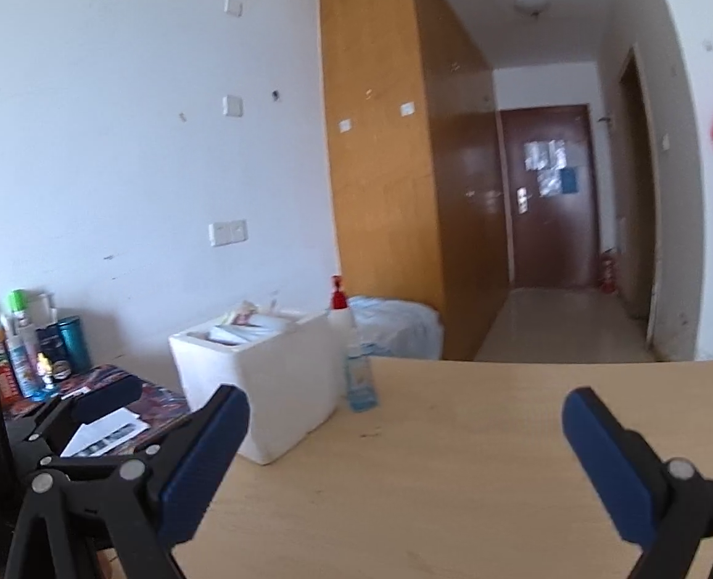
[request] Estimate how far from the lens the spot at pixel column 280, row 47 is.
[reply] 160 centimeters
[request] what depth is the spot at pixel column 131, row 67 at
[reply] 97 centimeters
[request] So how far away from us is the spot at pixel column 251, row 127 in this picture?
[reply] 151 centimeters
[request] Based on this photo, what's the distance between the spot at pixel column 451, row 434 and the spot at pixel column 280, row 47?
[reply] 188 centimeters
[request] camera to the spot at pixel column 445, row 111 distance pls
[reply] 193 centimeters
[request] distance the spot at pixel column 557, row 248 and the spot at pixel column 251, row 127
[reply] 346 centimeters
